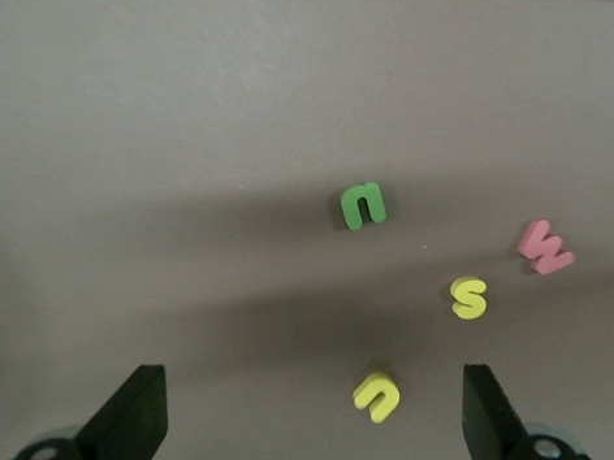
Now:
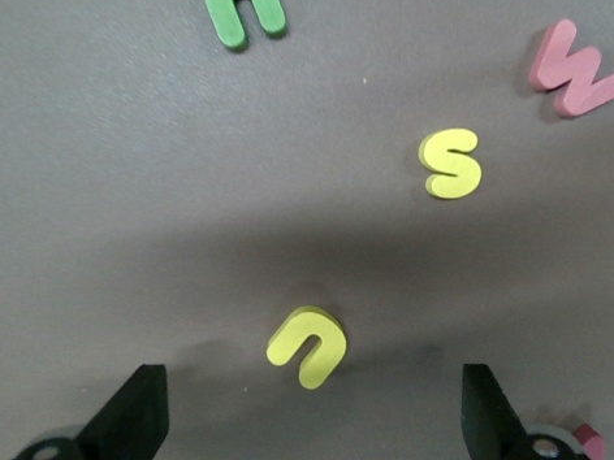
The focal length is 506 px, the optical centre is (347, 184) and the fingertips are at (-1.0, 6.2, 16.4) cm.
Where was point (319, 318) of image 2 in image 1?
[385, 382]
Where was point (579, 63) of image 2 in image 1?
[548, 244]
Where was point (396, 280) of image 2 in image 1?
[431, 362]
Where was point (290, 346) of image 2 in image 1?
[367, 397]
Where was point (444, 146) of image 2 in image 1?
[466, 289]
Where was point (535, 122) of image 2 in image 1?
[518, 276]
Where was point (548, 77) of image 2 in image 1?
[529, 252]
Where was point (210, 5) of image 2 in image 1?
[343, 205]
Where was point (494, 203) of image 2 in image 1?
[492, 322]
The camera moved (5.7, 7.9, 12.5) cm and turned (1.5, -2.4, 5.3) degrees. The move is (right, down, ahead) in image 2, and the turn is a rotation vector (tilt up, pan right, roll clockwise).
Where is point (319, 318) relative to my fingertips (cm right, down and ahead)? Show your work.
Match in image 1: (385, 382)
Lens distortion: small
Without the rotation = (385, 382) rotated by (-1.5, 2.4, -5.3) degrees = (426, 393)
Parallax in x = 426 - 319 = 107 px
Pixels from centre = 426 - 347 = 79 px
Depth = (focal length * move right - pixels from centre * move ahead) / parallax = (506 * 5.7 - 79 * 12.5) / 107 = (2884.2 - 987.5) / 107 = 1896.7 / 107 = 17.7 cm
Right of the camera = (x - centre x) * depth / focal length = (319 - 347) * 17.7 / 506 = -1.0 cm
Down from the camera = (y - centre y) * depth / focal length = (318 - 184) * 17.7 / 506 = 4.7 cm
Offset = (right, down, depth) - fingertips = (-1.0, 4.7, 17.7) - (-1.0, 6.2, 16.4) = (0.0, -1.5, 1.3) cm
Is that point where the fingertips would close? maybe
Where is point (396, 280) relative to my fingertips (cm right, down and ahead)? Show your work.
Match in image 1: (431, 362)
Lens distortion: small
Without the rotation = (431, 362) rotated by (-1.5, 2.4, -5.3) degrees = (471, 369)
Parallax in y = 369 - 280 = 89 px
Pixels from centre = 369 - 184 = 185 px
Depth = (focal length * move down - pixels from centre * move ahead) / parallax = (506 * 7.9 - 185 * 12.5) / 89 = (3997.4 - 2312.5) / 89 = 1684.9 / 89 = 18.9 cm
Right of the camera = (x - centre x) * depth / focal length = (396 - 347) * 18.9 / 506 = 1.8 cm
Down from the camera = (y - centre y) * depth / focal length = (280 - 184) * 18.9 / 506 = 3.6 cm
Offset = (right, down, depth) - fingertips = (1.8, 3.6, 18.9) - (-1.0, 6.2, 16.4) = (2.8, -2.6, 2.5) cm
Is that point where the fingertips would close? no
